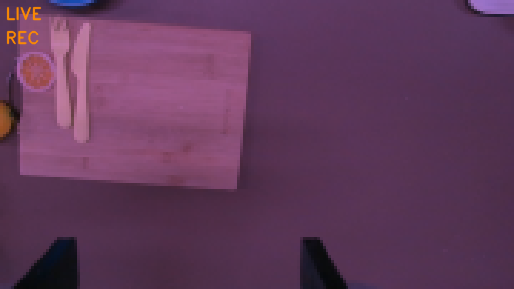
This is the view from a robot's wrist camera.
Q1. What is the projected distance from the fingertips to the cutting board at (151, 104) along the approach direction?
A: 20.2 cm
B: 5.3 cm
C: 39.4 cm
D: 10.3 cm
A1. C

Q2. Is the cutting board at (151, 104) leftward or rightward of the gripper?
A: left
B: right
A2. A

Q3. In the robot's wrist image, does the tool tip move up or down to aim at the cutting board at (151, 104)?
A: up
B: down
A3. A

